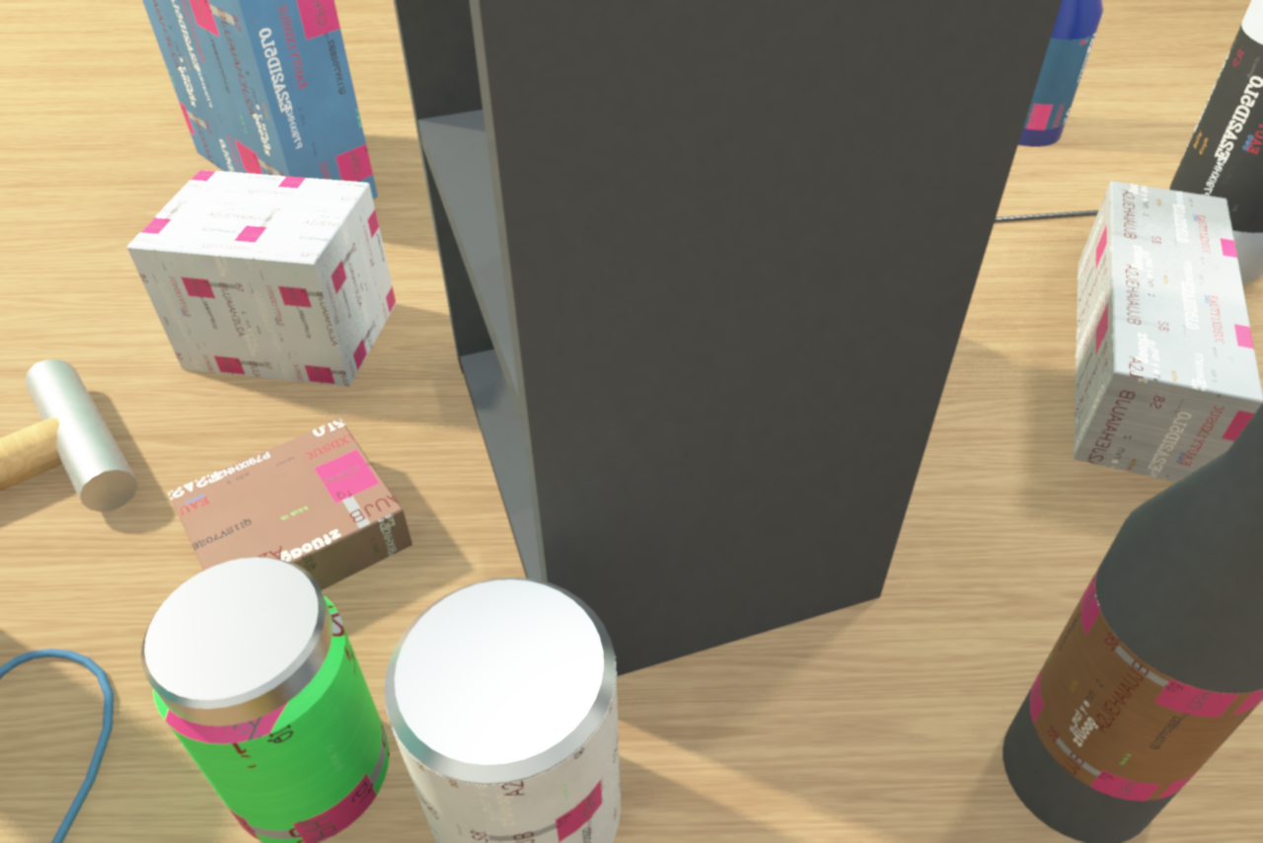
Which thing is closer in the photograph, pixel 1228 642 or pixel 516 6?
pixel 516 6

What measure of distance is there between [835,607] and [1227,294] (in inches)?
11.23

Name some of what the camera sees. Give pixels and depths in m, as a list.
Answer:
- jar [268,698]: 0.298 m

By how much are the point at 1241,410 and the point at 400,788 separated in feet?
1.403

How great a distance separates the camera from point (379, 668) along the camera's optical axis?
423mm

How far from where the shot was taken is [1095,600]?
310 millimetres

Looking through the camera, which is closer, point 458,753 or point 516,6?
point 516,6

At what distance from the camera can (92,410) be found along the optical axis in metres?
0.516

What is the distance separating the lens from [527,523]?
46.5 centimetres

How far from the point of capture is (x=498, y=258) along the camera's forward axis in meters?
0.369

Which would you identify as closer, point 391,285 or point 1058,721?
point 1058,721

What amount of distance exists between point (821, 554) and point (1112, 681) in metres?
0.127

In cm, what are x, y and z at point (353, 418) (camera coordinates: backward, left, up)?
(-53.9, 15.9, 0.2)

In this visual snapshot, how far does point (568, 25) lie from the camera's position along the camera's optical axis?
0.709 feet

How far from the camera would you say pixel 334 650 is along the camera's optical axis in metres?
0.324

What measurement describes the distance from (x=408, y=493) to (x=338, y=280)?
12.9cm

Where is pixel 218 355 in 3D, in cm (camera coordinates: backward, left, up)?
(-55.7, 24.4, 3.9)

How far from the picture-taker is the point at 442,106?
0.451m
